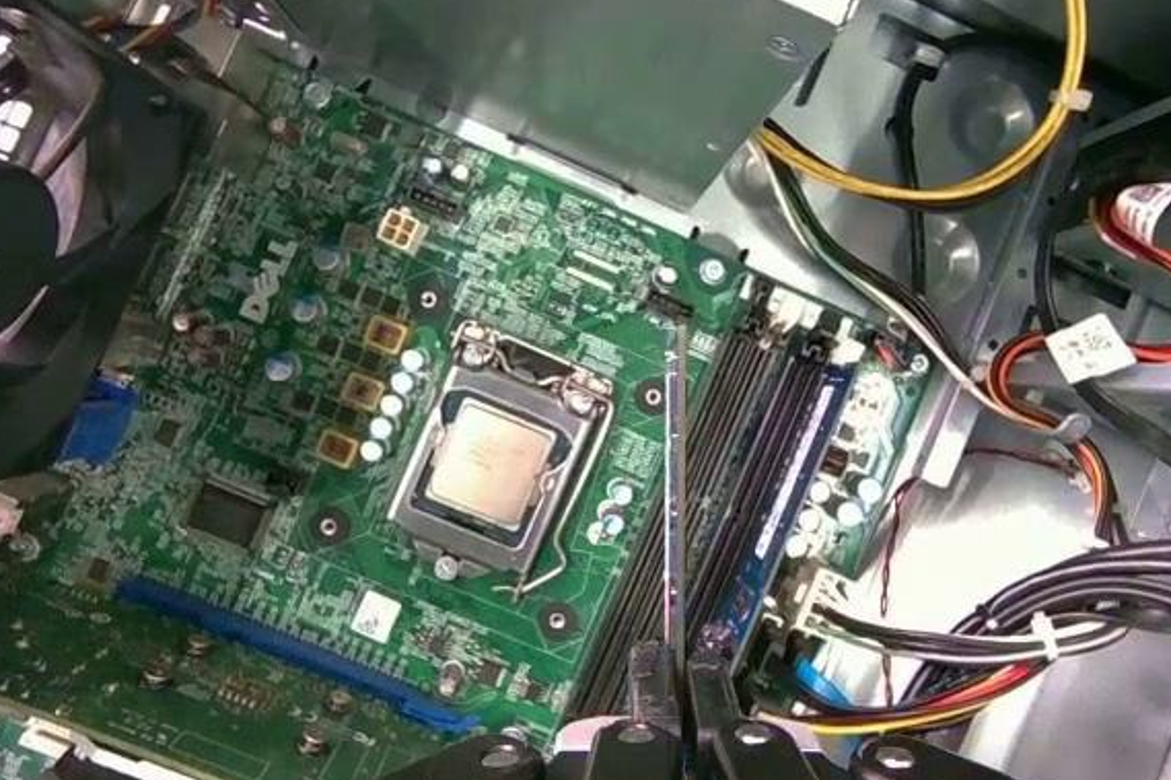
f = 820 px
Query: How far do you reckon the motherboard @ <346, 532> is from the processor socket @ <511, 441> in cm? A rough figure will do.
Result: 6 centimetres
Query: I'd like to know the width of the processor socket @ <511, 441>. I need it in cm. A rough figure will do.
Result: 5 centimetres
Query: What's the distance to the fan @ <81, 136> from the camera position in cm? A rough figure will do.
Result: 17 centimetres
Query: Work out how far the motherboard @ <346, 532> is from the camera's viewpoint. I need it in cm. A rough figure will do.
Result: 25 centimetres
